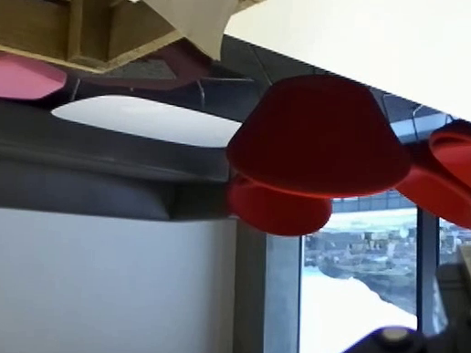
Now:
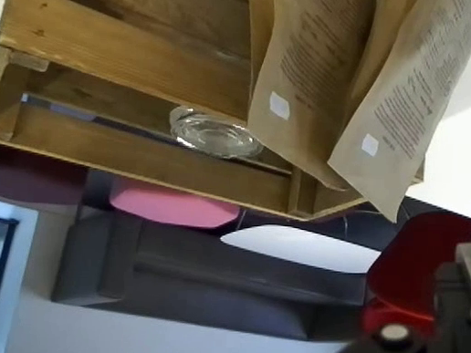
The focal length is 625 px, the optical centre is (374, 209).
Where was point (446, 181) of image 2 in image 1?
[308, 17]
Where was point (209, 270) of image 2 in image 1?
[42, 149]
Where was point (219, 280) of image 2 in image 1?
[57, 161]
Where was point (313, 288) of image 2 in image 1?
[170, 165]
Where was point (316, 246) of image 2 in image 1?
[168, 119]
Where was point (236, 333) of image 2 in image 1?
[87, 218]
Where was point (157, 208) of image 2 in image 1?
out of view
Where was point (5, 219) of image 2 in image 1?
out of view
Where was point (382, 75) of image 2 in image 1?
out of view
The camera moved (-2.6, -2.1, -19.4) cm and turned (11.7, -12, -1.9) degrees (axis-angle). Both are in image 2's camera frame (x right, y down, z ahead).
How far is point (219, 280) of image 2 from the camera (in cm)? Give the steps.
In image 1: (57, 161)
Lens distortion: small
Corrected for the turn = (57, 161) rotated by (-11.7, 12, 1.9) degrees = (207, 281)
Shift in x = 207 − 219 = -12 px
Pixels from centre = 207 − 374 = -167 px
Depth = (focal length × move right − pixels from centre × move ahead) ÷ shift = (625 × (-2.6) − (-167) × (-19.4)) ÷ (-12) = (-1625 − 3239.8) ÷ (-12) = -4864.8 ÷ (-12) = 405.4 cm
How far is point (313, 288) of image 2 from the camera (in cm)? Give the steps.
In image 1: (170, 165)
Lens distortion: small
Corrected for the turn = (170, 165) rotated by (-11.7, 12, 1.9) degrees = (307, 288)
Shift in x = 307 − 313 = -6 px, too small to triangulate
Depth by eye ≈ 434.4 cm
